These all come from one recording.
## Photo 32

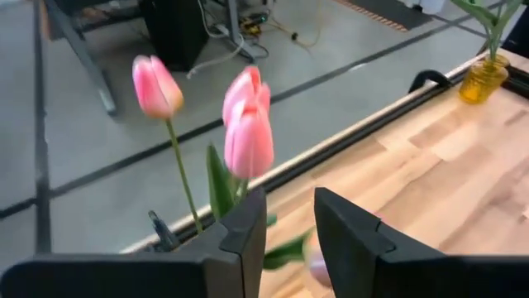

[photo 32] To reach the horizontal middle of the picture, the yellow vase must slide left.
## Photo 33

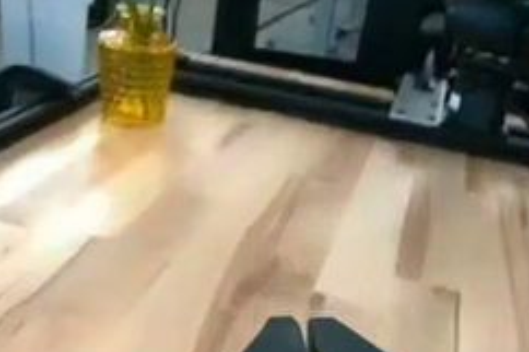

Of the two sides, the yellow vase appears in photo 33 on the left.
